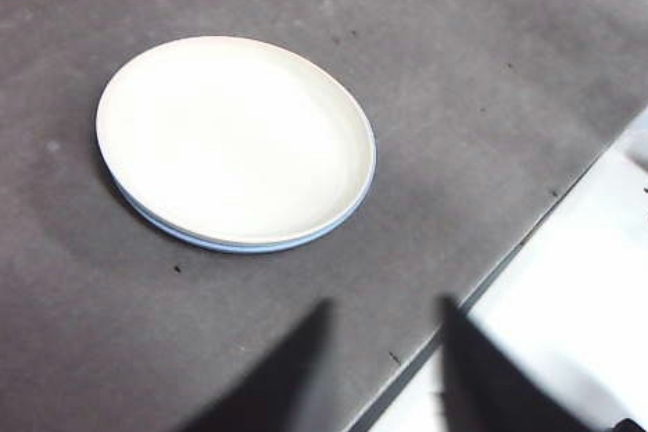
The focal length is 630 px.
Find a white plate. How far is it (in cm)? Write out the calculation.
Pixel: (233, 142)
Opposite edges: (99, 143), (373, 143)
Size in the image = 373 - 99 = 274 px
True size ≈ 20.6 cm
Distance from the camera = focal length × true size / size in the image = 630 × 20.6 / 274 = 47.4 cm
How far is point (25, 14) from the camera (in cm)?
53.7
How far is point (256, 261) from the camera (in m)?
0.447
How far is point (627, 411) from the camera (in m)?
0.444
